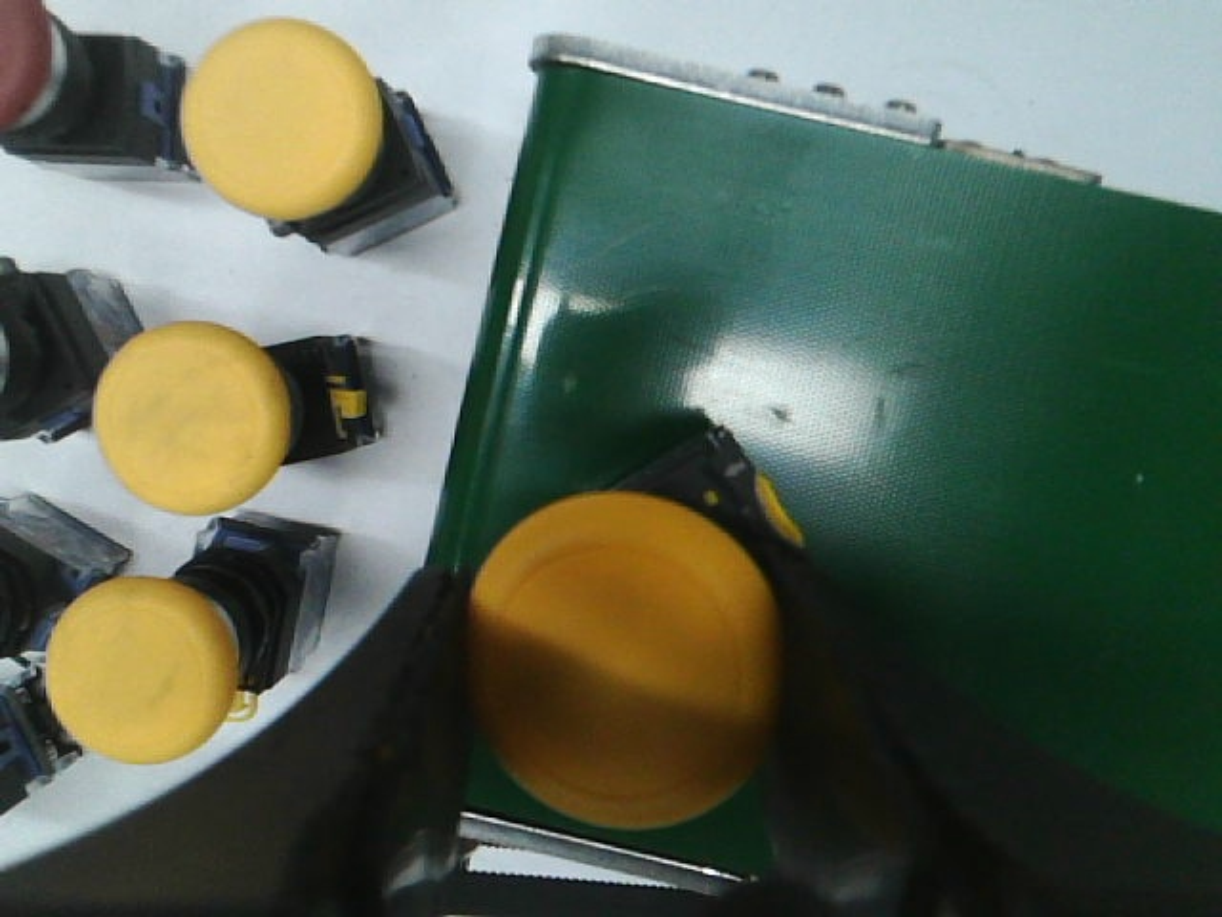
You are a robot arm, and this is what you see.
the green belt or the yellow button farther away = green belt
estimated width of the yellow button (cm) = 4
line length the green belt located at (955,383) to the yellow button located at (623,660) (cm) = 10
